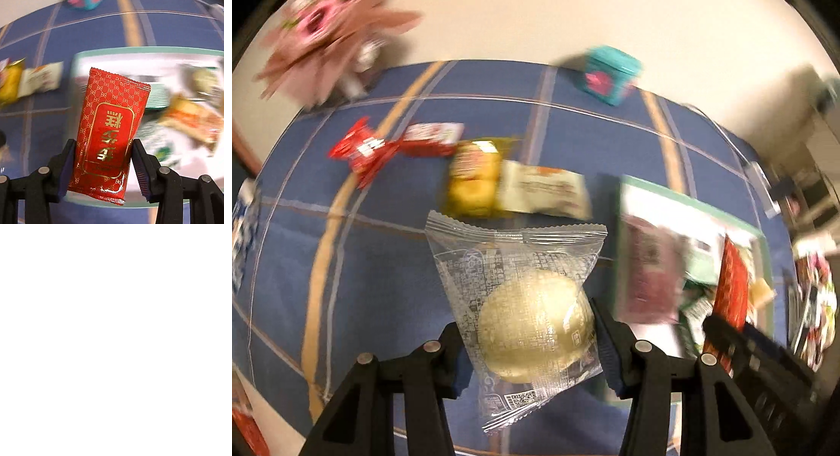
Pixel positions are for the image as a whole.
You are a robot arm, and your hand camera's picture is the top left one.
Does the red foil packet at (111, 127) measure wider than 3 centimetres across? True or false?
True
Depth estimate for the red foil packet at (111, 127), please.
Approximately 11.8 centimetres
